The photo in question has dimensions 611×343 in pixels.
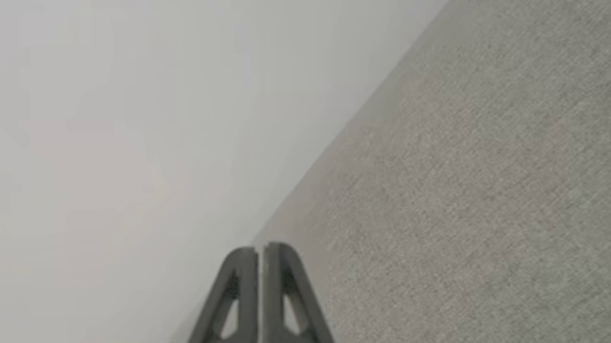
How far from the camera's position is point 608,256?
20.0 cm

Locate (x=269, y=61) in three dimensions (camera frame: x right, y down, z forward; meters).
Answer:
(-0.035, -0.103, 0.531)

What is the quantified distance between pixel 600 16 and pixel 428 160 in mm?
100

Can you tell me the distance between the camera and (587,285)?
0.662 feet

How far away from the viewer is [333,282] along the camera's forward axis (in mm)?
326

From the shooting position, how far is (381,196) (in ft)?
1.071

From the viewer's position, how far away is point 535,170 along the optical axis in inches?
9.55

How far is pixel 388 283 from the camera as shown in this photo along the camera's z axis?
0.935 ft

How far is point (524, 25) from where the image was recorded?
0.294 metres

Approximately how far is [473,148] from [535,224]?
0.060 m

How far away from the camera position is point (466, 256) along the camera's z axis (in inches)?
9.90

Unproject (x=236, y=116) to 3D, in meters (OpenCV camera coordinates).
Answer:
(-0.069, -0.053, 0.551)

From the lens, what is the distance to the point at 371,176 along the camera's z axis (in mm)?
346

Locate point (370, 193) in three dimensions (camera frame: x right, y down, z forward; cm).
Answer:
(3.7, 1.3, 33.9)
